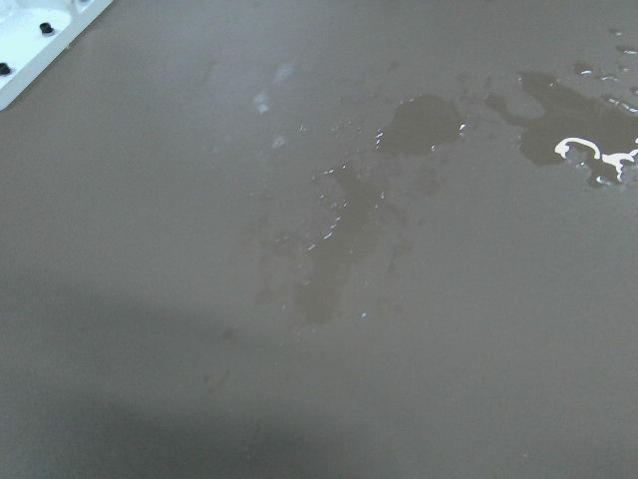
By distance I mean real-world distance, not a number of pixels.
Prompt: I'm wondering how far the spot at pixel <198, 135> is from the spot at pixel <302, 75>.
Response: 107 mm.

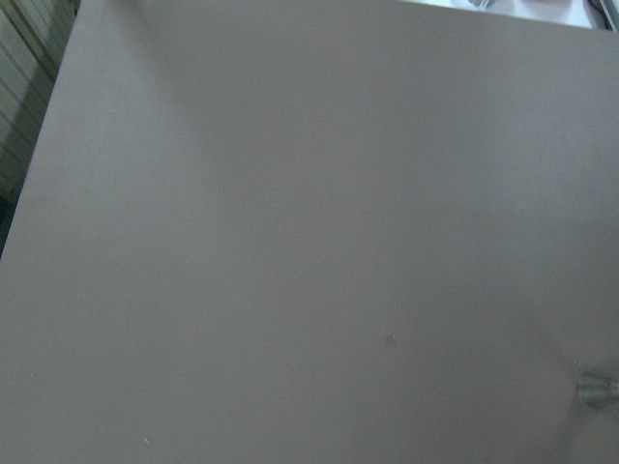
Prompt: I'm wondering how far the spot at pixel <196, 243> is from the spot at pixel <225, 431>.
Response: 210 mm.

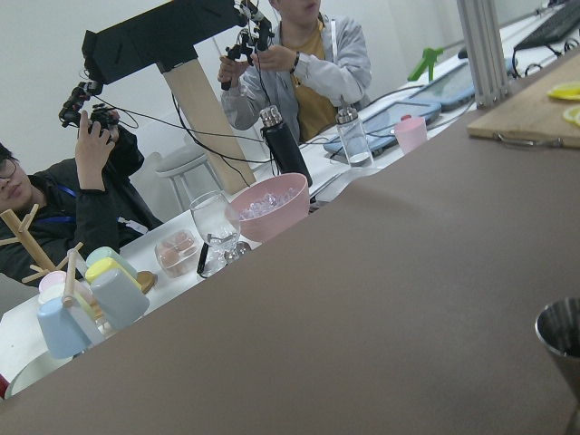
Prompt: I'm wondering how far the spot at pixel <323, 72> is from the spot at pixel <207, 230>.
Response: 888 mm.

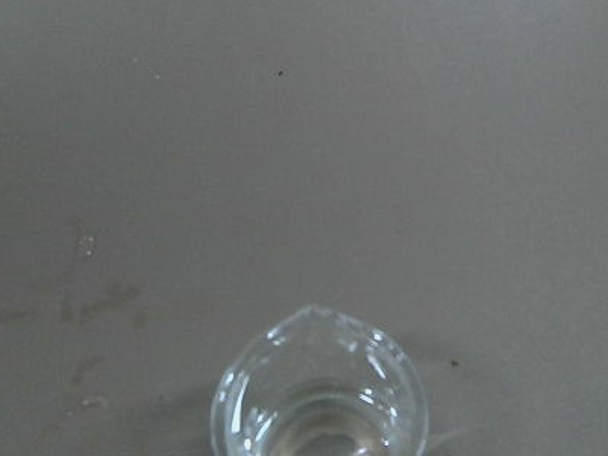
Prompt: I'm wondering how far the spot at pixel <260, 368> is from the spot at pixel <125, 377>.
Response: 44 mm.

